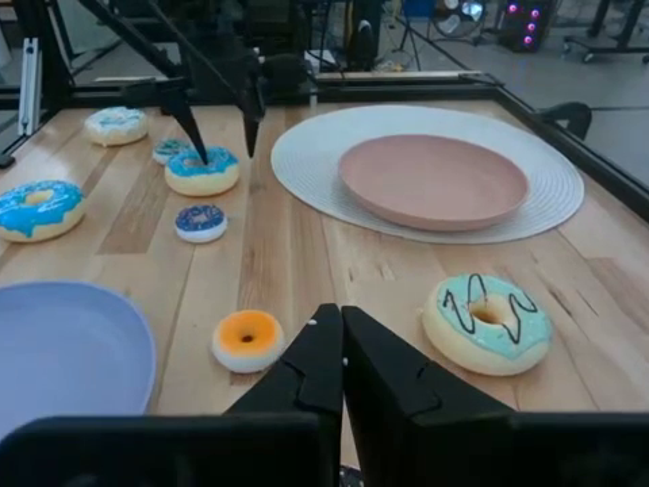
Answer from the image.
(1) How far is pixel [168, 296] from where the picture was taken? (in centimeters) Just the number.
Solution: 34.4
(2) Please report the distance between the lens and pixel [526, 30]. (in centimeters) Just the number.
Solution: 391.3
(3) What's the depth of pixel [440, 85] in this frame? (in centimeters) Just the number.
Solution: 76.2
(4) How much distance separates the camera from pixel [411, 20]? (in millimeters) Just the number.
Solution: 4169
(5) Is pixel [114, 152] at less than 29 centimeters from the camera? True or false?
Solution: False.
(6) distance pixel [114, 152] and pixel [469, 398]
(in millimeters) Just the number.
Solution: 596
